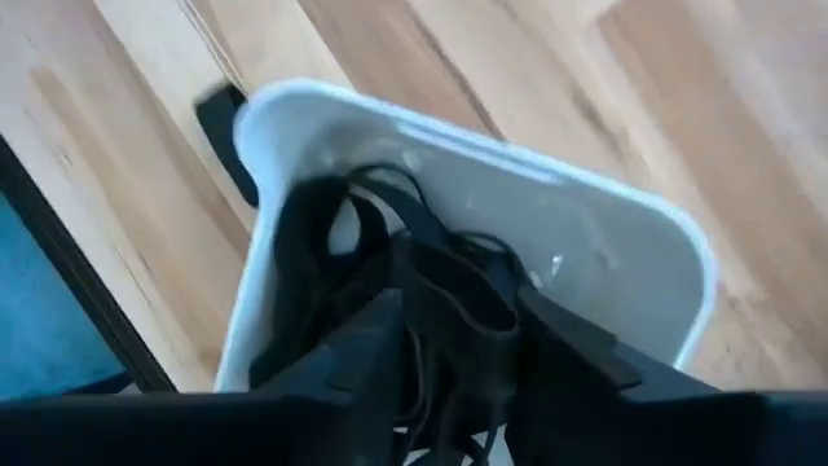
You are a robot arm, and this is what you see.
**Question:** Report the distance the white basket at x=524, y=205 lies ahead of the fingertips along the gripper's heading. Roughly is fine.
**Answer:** The approach-axis offset between the TCP and the white basket at x=524, y=205 is 3 in.

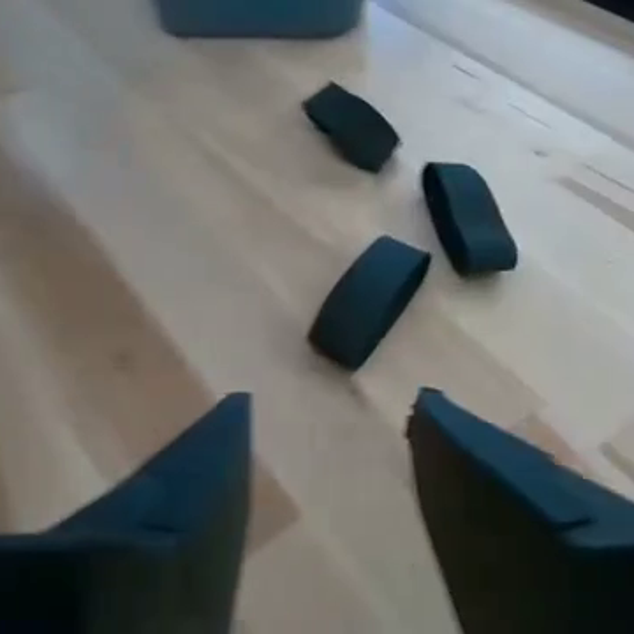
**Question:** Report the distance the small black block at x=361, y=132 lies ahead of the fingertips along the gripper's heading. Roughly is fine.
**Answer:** The approach-axis offset between the TCP and the small black block at x=361, y=132 is 7 in.

